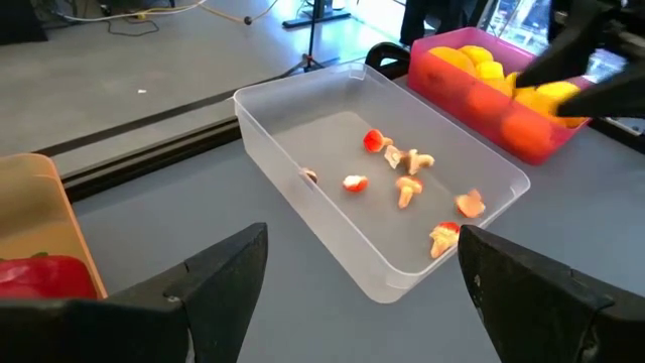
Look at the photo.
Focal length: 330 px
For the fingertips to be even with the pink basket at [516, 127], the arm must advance 33 cm.
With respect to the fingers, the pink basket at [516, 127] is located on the right.
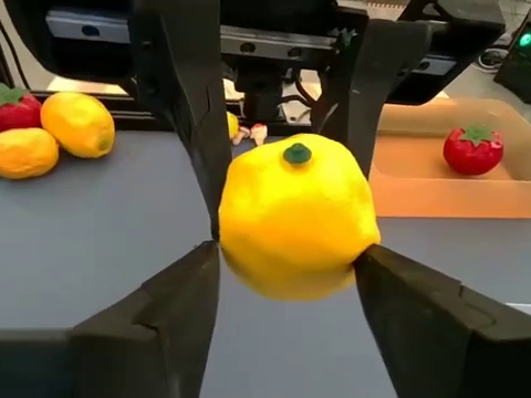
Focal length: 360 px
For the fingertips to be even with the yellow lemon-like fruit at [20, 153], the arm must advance 29 cm.
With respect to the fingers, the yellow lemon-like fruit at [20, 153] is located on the left.
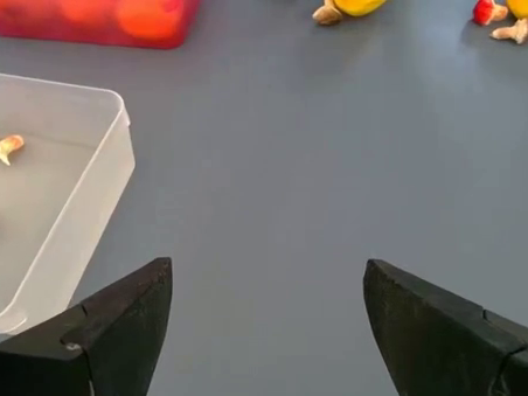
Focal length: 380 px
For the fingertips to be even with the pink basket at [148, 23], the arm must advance 33 cm.
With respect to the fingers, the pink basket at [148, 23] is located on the left.
